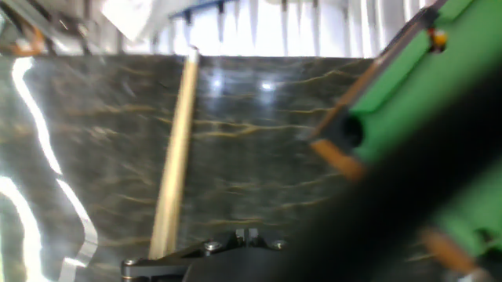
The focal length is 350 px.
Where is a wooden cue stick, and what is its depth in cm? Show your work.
Position in the image: (162, 244)
Endpoints: (167, 152), (186, 155)
Size in pixels = √((186 - 167)² + (155 - 152)²) = 19 px
Actual size ≈ 2.2 cm
Distance = focal length · actual size / size in pixels = 350 · 2.2 / 19 = 40.5 cm
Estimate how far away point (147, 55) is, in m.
0.421
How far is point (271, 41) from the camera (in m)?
0.439
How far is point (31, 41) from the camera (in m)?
0.397
